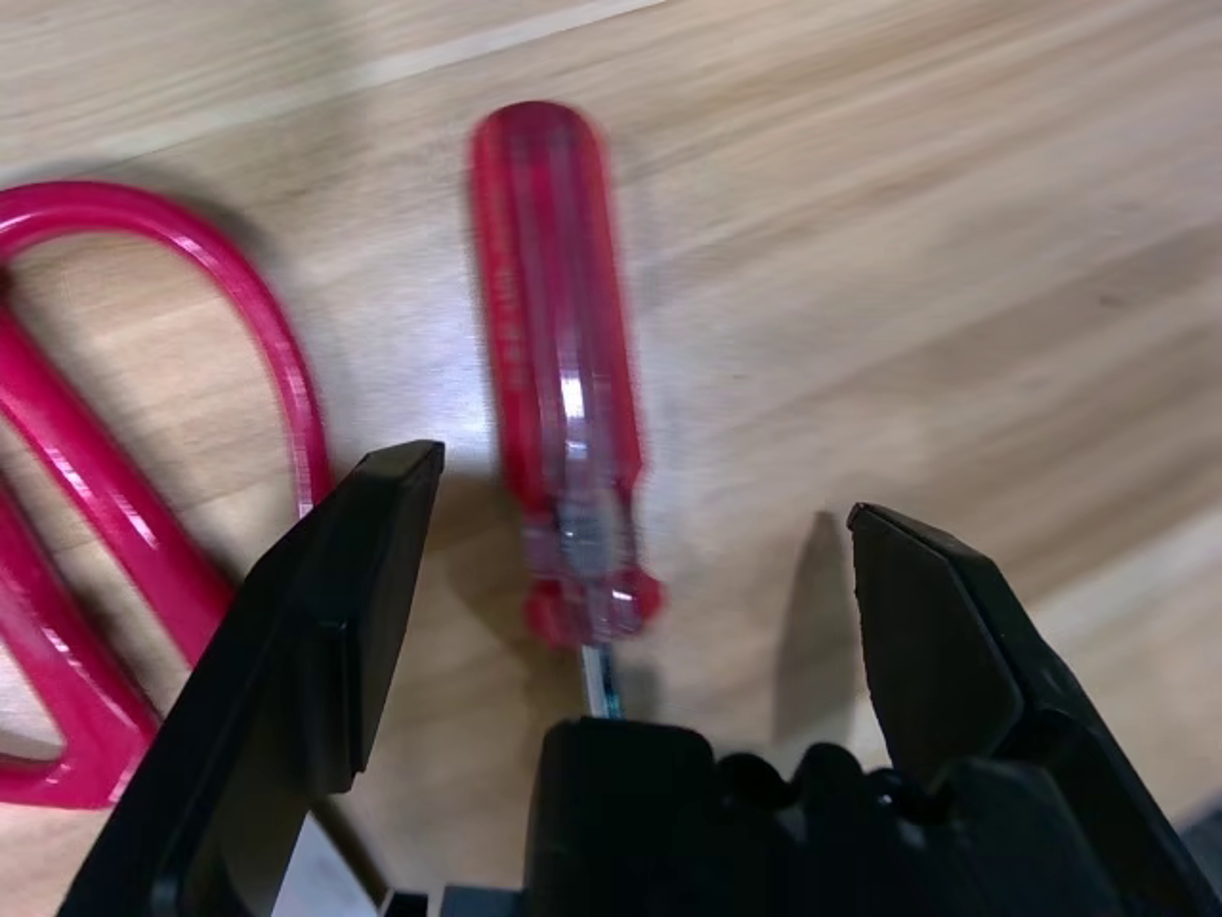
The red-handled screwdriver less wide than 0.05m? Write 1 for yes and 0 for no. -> 1
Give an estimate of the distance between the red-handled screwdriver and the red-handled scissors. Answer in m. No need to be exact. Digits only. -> 0.07
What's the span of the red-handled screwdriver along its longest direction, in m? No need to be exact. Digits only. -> 0.09
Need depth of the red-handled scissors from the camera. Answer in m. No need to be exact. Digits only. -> 0.12
